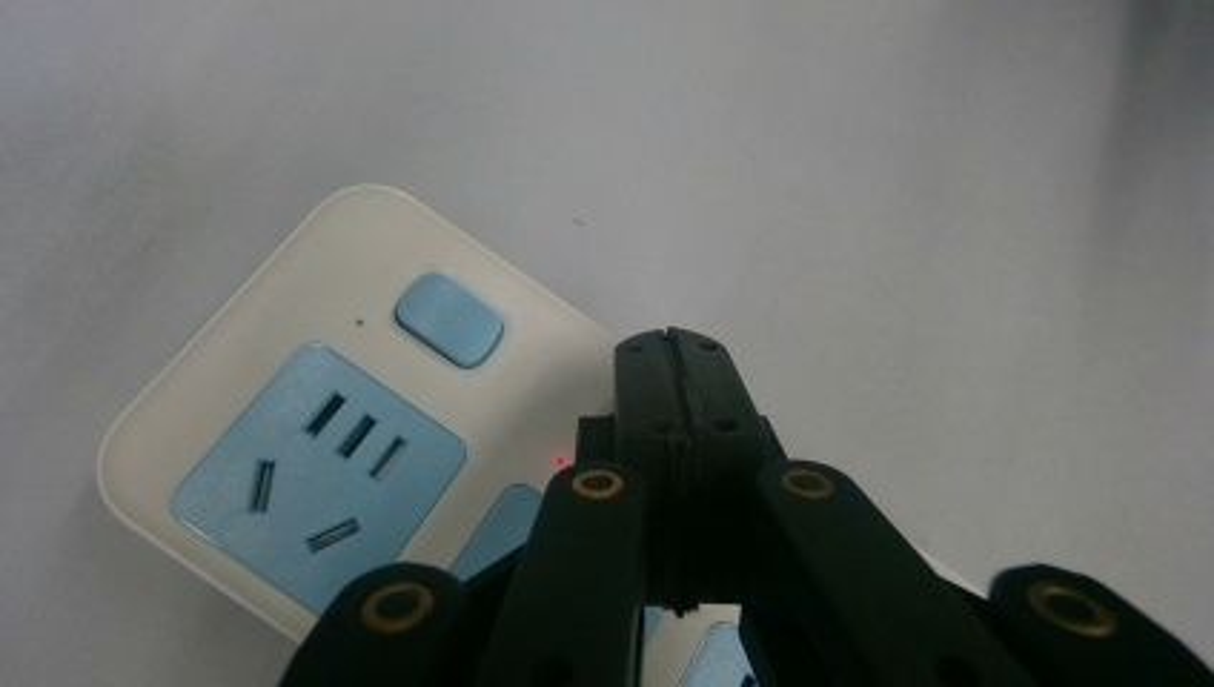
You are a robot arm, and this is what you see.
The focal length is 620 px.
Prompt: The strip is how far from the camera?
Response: 102 mm

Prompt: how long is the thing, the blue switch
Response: 19 mm

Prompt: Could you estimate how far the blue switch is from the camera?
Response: 111 mm

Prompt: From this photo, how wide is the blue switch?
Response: 12 mm

